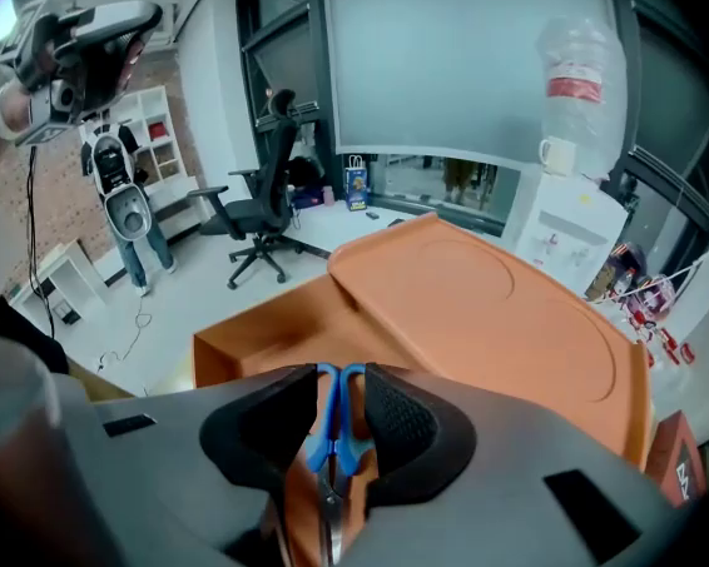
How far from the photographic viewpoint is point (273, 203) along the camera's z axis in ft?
3.33

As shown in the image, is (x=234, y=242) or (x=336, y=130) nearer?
(x=336, y=130)

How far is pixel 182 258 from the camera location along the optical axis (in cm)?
158.0

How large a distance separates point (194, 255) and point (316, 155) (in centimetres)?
158.1

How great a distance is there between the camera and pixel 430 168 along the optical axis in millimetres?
1069

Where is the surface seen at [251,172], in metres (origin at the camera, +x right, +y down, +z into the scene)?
(-0.779, -0.843, 1.185)

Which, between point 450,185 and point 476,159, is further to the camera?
point 450,185

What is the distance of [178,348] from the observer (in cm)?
89.9

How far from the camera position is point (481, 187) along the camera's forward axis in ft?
3.19

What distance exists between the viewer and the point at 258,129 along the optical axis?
51.82 inches

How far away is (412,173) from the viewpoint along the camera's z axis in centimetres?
115.8

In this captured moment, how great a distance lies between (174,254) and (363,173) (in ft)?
7.36

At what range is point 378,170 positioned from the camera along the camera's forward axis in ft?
4.11

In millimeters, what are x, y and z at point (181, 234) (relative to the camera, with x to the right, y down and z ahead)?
(-2224, -604, 1848)

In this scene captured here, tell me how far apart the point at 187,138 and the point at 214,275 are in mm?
1885

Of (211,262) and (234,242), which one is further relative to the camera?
(234,242)

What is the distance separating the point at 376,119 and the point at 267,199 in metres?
0.83
